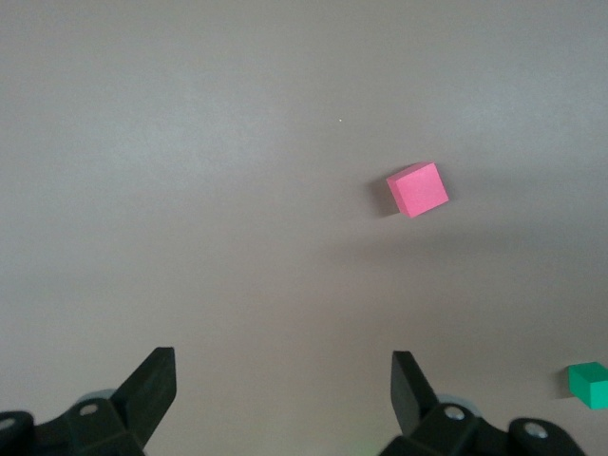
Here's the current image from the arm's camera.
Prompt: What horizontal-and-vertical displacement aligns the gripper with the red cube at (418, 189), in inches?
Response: Right: 6.6 in, up: 3.6 in.

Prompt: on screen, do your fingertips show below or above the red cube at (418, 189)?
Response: Below.

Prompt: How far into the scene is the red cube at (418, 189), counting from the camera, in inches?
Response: 20.4 in.

